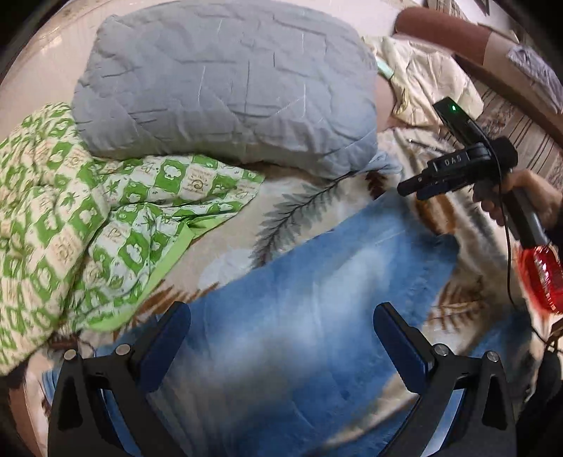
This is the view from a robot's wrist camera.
In this photo, does point (222, 150) lie less than 0.1 m from the point the shot was taken from? -> no
Camera distance of point (375, 237)? (Unit: m) Answer in a sentence. -> Its depth is about 0.246 m.
What's the distance from my viewpoint to point (246, 199)? (Unit: m) Tell me briefly. -> Maybe 0.302 m.
How far from the camera would you say point (287, 204) is? (Unit: m) Tell me briefly. -> Approximately 0.301 m.
Given point (286, 113) and point (231, 220), return the one farther from the camera. Answer in a sentence. -> My answer is point (231, 220).
Give the depth of point (220, 121) relative to the camera. (Unit: m) Answer in a sentence. -> Point (220, 121) sits about 0.226 m away.
How far is point (231, 220) from point (287, 204)? (Unit: m) Tell me briefly. -> Close to 0.081 m.
